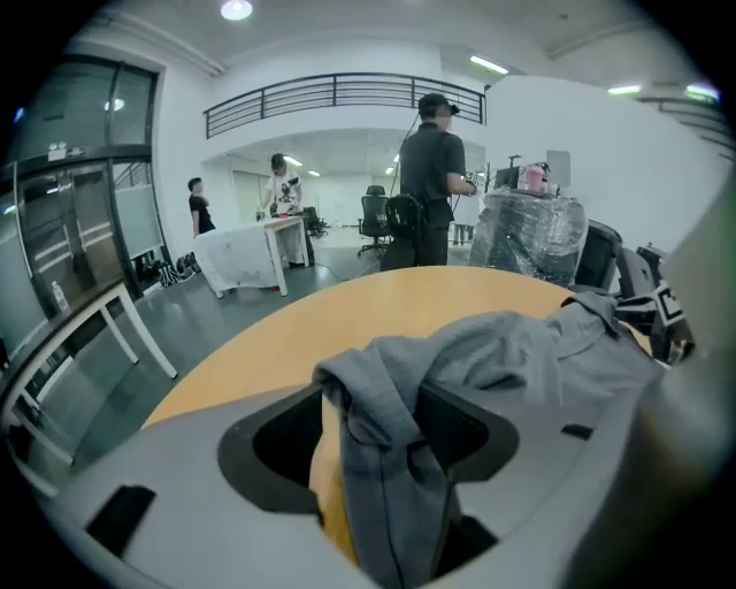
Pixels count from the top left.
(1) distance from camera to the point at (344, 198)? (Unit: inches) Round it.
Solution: About 259 in.
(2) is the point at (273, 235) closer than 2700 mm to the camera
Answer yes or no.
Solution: Yes.
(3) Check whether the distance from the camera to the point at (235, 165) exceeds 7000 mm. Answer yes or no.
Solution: No.
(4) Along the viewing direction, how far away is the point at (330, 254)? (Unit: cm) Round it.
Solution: About 318 cm.
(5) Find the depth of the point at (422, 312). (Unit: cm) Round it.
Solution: About 26 cm.
